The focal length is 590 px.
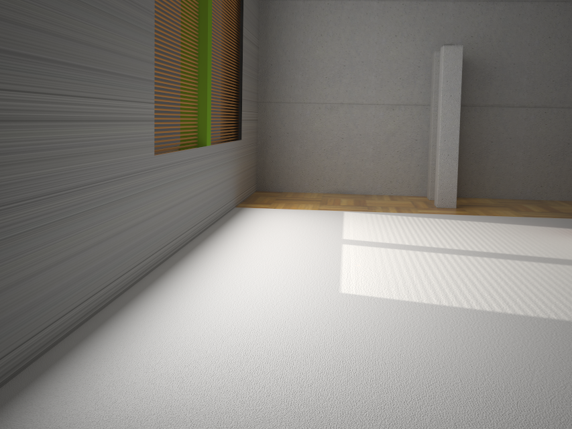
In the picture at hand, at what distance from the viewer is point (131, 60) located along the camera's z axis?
2.97 meters

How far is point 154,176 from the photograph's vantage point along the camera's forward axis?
3.42m

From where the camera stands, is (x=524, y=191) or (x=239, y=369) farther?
(x=524, y=191)

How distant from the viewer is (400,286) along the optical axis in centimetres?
324

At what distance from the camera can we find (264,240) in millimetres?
4395

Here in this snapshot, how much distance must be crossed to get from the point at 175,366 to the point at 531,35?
6.14m

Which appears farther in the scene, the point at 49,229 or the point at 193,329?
the point at 193,329

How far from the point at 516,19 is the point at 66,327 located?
20.2 feet

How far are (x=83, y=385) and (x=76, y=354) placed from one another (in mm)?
276

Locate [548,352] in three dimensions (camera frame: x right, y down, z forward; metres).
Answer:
(1.03, 0.54, 2.35)

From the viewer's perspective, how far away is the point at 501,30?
6.71 m

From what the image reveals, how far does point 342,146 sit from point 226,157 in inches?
82.8

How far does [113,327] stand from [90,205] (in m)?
0.53

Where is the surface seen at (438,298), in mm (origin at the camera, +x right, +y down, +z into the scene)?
(776, 423, 3034)

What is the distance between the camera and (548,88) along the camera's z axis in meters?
6.76

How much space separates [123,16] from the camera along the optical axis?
2.83m

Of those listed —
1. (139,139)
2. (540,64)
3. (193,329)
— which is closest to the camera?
(193,329)

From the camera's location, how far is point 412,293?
3.12m

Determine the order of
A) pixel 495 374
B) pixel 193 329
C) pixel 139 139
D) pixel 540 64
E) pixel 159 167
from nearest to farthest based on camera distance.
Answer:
1. pixel 495 374
2. pixel 193 329
3. pixel 139 139
4. pixel 159 167
5. pixel 540 64

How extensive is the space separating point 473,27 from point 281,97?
2.39 meters

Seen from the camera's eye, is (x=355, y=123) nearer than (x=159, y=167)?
No

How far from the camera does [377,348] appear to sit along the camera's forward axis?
237cm

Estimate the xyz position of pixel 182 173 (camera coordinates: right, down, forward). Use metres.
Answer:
(-0.70, -0.28, 4.00)
